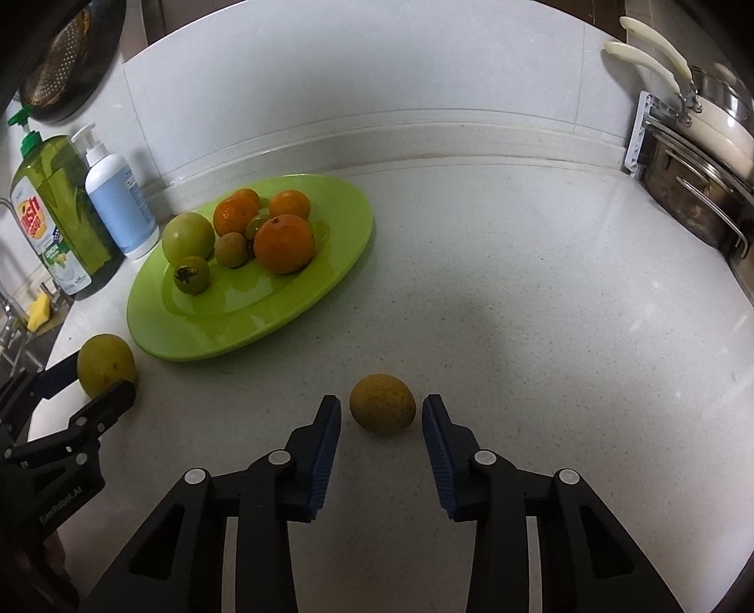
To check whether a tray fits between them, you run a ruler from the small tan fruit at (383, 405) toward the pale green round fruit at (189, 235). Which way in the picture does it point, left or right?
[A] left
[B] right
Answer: A
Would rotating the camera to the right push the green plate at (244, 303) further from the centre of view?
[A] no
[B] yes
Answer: B
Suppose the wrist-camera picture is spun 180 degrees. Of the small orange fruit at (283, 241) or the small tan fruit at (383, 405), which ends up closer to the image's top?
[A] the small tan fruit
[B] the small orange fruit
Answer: A
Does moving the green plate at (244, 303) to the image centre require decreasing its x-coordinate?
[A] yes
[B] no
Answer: B
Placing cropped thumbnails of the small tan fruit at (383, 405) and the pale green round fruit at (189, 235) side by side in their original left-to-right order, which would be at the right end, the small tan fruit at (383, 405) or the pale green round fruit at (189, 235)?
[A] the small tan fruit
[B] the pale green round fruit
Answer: A
